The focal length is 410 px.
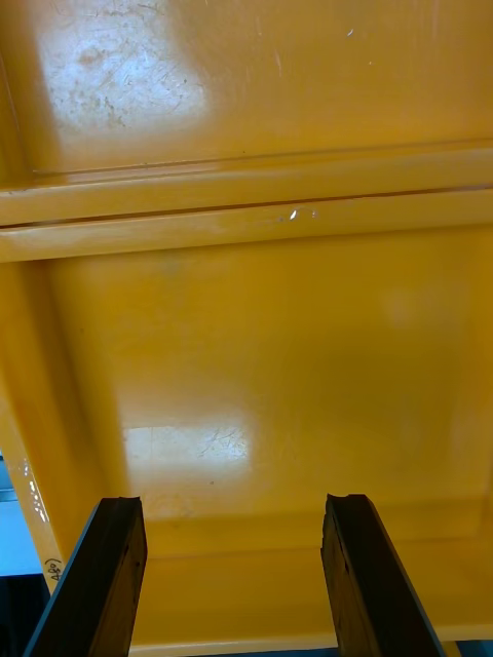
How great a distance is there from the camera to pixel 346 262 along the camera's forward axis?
0.250m

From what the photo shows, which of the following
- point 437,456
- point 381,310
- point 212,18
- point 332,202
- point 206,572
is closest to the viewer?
point 332,202

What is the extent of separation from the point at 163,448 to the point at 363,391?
0.493 feet

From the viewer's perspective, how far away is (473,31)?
0.208 metres

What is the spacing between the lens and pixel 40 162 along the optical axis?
0.751ft

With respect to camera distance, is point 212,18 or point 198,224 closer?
point 198,224

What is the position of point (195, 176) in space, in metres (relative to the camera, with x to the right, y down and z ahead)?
(-0.018, -0.062, 0.174)

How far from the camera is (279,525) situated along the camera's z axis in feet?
1.069

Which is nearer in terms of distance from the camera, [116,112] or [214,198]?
[214,198]

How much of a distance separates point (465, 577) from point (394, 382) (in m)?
0.173

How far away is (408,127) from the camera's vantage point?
224 mm

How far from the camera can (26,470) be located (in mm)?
231

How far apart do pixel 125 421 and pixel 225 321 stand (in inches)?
4.17

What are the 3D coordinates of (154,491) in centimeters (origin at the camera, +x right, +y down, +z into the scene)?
(-6.4, 13.5, 31.3)

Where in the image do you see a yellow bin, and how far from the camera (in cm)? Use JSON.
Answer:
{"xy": [267, 339], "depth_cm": 26.8}

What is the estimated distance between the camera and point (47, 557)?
25.2 cm

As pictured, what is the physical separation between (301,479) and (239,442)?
0.193ft

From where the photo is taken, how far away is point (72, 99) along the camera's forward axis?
0.218 meters
